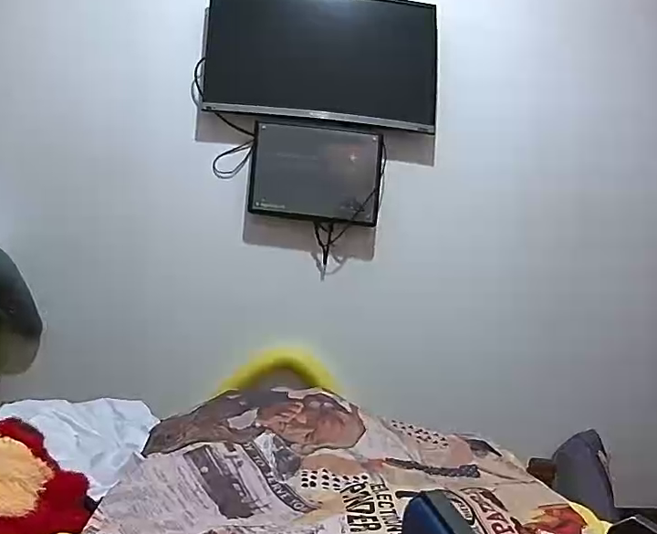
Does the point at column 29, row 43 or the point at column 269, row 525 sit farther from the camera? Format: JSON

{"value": "point at column 29, row 43"}

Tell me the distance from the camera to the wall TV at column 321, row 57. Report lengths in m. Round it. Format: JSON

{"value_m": 1.7}

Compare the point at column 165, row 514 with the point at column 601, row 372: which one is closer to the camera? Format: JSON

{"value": "point at column 165, row 514"}

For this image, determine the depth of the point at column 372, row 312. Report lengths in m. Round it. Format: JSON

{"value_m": 1.8}

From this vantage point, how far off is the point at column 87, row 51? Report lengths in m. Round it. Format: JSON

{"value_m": 1.7}

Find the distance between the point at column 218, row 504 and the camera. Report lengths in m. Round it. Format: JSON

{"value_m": 0.8}

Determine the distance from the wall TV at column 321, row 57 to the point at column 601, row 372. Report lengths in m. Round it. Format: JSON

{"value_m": 1.5}

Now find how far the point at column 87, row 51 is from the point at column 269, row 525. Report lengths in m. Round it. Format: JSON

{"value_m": 1.7}

